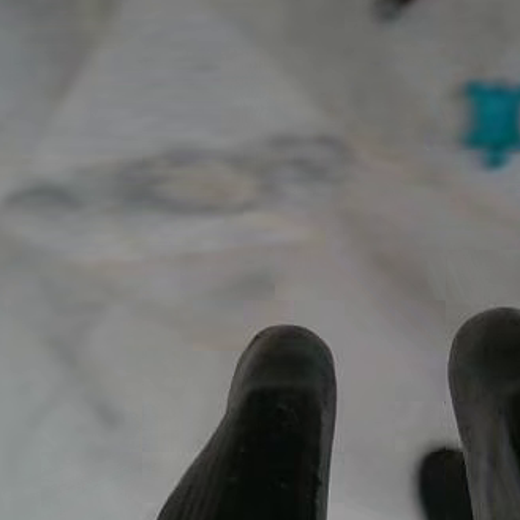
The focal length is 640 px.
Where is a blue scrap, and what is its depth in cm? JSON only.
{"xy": [497, 131], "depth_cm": 64.3}
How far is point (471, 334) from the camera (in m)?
0.10
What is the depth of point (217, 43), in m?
0.75
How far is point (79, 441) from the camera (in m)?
0.68
